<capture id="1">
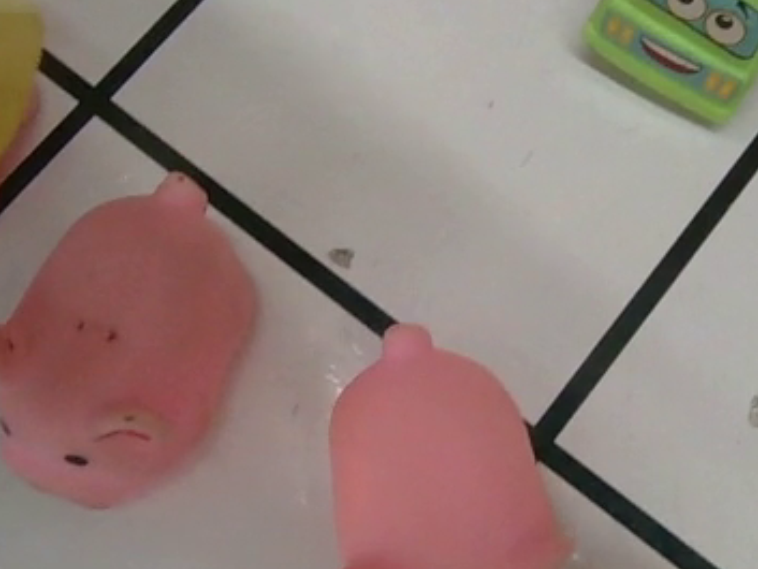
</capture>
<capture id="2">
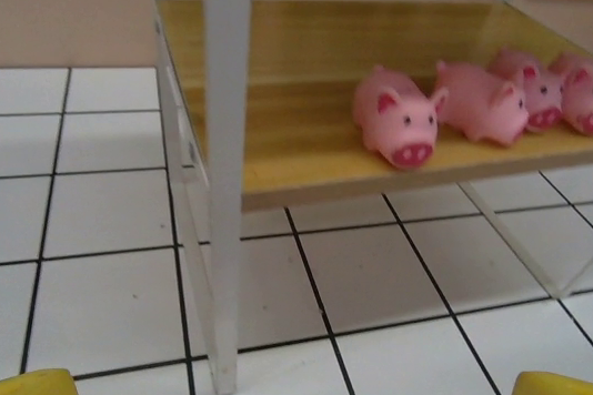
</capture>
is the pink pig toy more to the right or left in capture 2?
right
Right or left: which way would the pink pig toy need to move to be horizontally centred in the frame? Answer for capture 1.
right
